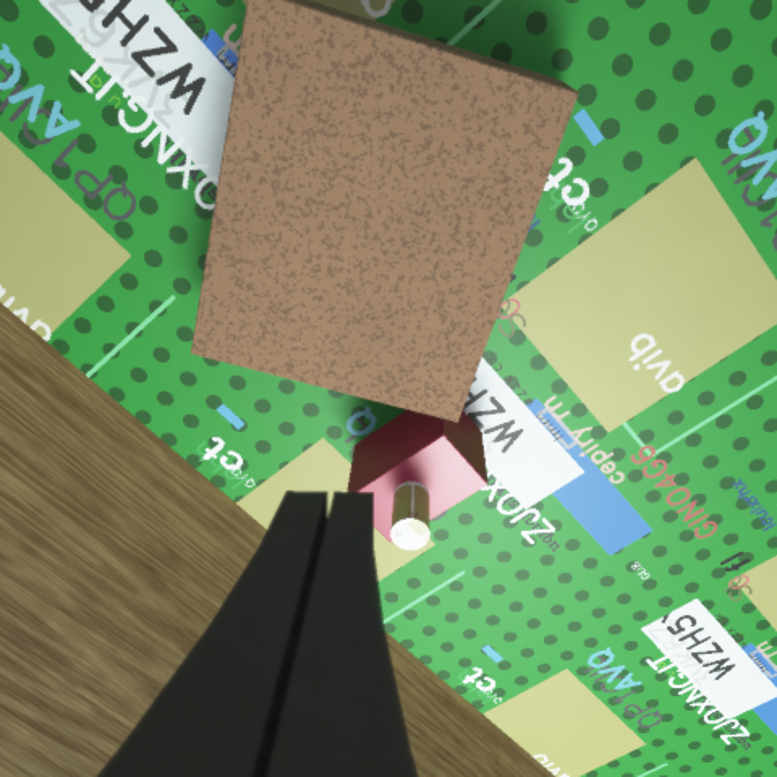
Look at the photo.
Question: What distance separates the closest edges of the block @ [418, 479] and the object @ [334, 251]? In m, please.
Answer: about 0.005m

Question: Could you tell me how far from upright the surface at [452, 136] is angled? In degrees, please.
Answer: about 90 deg

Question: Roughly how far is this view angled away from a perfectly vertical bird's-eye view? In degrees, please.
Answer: about 28 deg

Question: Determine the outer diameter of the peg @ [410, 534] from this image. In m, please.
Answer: about 0.022m

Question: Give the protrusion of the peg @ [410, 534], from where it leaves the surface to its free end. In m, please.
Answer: about 0.036m

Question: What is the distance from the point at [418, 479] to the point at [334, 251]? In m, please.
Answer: about 0.145m

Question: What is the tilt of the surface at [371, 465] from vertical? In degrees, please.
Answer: about 0 deg

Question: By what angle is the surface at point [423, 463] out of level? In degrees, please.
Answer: about 0 deg

